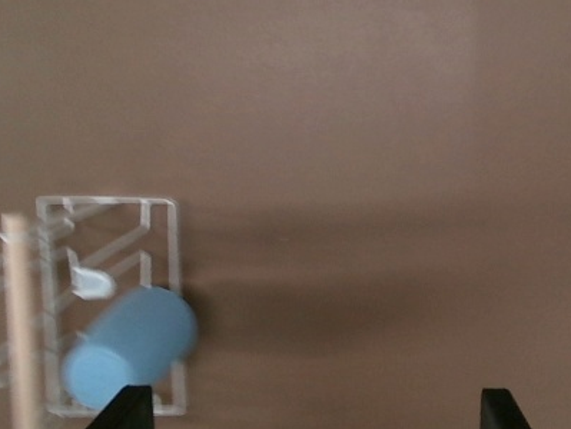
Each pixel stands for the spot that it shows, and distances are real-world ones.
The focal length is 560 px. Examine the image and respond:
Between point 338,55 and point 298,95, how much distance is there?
5.6cm

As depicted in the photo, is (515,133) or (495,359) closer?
(515,133)

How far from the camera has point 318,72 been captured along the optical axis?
54.3 cm

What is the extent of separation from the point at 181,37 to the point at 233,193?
162 millimetres

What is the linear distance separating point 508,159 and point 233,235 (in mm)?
291

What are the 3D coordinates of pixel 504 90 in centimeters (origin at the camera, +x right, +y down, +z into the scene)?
(21.8, -12.4, 52.7)

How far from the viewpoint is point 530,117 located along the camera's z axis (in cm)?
52.9

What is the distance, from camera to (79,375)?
453 millimetres

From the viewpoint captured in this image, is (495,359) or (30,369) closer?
(30,369)

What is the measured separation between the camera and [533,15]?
51.1cm

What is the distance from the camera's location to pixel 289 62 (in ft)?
1.785

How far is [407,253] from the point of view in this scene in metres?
0.566

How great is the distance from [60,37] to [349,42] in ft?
0.929

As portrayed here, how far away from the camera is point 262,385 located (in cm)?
60.7

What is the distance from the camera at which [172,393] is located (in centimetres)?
61.4

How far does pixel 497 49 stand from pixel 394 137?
13.5 cm

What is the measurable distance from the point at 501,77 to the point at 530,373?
31.6cm

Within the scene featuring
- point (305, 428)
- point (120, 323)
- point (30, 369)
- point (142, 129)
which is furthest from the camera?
point (305, 428)

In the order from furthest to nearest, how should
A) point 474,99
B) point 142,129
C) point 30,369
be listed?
point 142,129 → point 474,99 → point 30,369

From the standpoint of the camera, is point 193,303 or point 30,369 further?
point 193,303

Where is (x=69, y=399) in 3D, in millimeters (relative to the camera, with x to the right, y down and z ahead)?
(-224, 193, 620)

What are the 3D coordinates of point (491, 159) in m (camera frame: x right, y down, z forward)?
(0.209, -0.056, 0.540)

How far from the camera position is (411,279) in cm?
57.0
